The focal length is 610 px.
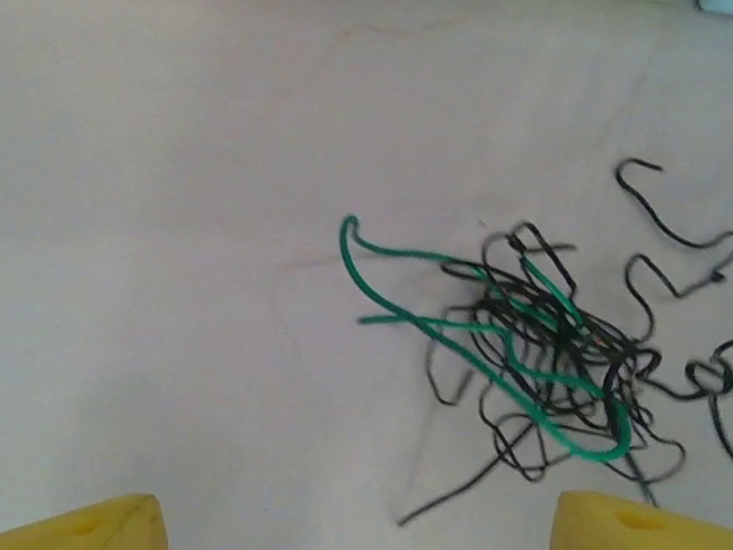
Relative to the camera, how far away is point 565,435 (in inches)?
11.80

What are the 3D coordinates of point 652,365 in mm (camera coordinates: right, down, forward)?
(152, 49, 324)

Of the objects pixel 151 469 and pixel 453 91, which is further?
pixel 453 91

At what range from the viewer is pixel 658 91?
37.1cm

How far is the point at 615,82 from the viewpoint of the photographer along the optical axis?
0.36 metres

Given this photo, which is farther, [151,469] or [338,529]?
[338,529]

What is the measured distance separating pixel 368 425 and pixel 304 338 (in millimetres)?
48

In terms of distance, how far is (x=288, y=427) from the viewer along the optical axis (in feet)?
0.82

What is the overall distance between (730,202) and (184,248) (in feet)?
1.07

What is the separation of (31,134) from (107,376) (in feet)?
0.33

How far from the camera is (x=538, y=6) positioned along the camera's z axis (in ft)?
1.14

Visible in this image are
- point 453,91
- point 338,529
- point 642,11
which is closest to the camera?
point 338,529

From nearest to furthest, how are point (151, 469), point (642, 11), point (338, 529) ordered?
point (151, 469) < point (338, 529) < point (642, 11)

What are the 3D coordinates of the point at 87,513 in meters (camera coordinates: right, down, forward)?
(-0.039, 0.033, 0.082)

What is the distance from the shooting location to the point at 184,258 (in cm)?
24.7

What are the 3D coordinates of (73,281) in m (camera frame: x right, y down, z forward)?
(-0.113, 0.002, 0.229)

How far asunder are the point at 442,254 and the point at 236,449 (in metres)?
0.13

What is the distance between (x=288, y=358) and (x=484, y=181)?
13.6 cm

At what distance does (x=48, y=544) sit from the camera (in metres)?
0.07

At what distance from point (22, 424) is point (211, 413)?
0.223 feet

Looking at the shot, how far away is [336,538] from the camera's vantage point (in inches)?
9.74

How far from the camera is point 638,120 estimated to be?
1.181 feet

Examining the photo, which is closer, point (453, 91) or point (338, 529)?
point (338, 529)
